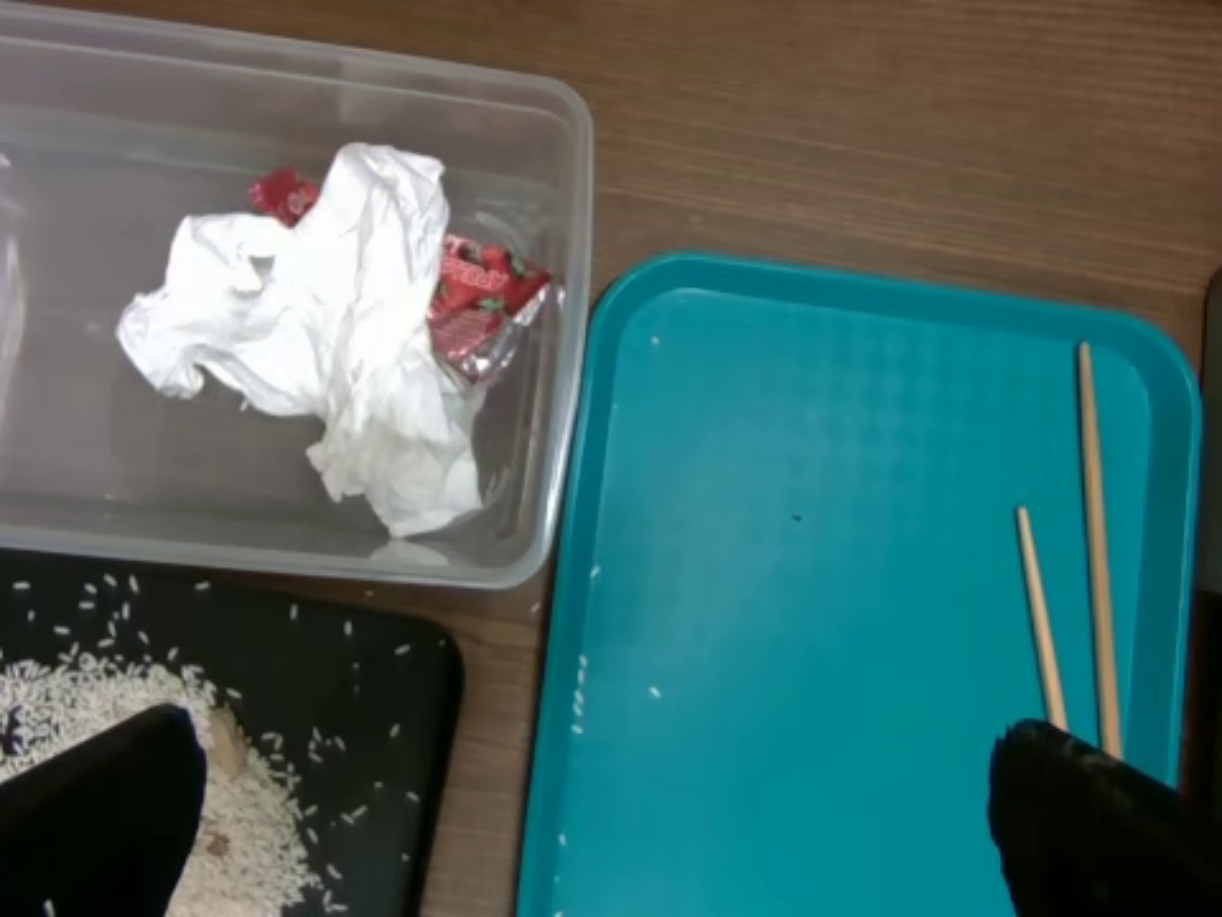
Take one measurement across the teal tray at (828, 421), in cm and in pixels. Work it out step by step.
True span ≈ 30.3 cm
Edges: (558, 578), (1182, 652)
Span in the image = √((1182 - 558)² + (652 - 578)²) = 628 px
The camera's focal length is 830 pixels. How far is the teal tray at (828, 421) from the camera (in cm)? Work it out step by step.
Depth = focal length × true span / span in the image = 830 × 30.3 / 628 = 40.0 cm
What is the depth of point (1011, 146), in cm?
42.2
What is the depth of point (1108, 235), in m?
0.423
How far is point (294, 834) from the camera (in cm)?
36.9
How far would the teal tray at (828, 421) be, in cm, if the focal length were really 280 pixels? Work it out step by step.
Depth = focal length × true span / span in the image = 280 × 30.3 / 628 = 13.5 cm
